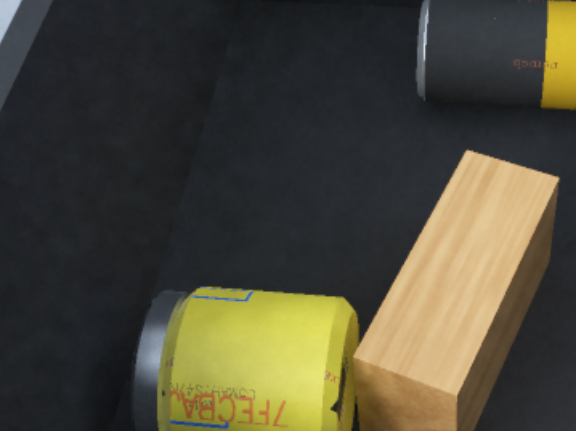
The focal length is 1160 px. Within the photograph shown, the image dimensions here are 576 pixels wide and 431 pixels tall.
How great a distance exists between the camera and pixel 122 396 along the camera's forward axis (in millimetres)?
614

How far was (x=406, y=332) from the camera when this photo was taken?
53.7 centimetres

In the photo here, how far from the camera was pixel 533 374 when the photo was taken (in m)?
0.60

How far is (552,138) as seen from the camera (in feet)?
2.30

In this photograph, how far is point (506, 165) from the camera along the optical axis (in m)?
0.60

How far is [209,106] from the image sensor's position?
746 mm

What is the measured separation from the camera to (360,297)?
25.18 inches
